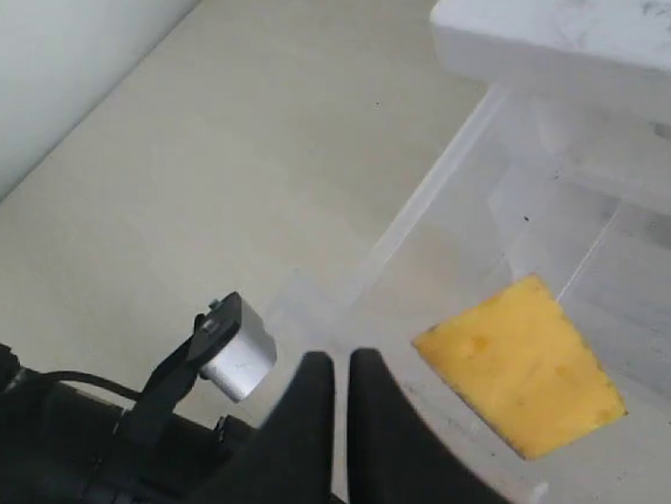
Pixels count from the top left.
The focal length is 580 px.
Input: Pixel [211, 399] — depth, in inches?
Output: around 16.3 inches
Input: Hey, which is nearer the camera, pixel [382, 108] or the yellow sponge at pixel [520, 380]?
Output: the yellow sponge at pixel [520, 380]
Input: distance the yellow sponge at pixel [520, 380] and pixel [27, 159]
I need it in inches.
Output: around 26.5 inches
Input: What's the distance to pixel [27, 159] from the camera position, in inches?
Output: around 26.4 inches
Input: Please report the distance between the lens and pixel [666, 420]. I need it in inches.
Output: around 11.7 inches
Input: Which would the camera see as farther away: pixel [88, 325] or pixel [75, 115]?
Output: pixel [75, 115]
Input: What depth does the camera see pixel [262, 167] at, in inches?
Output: around 20.4 inches
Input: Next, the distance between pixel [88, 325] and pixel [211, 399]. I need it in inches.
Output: around 6.2 inches
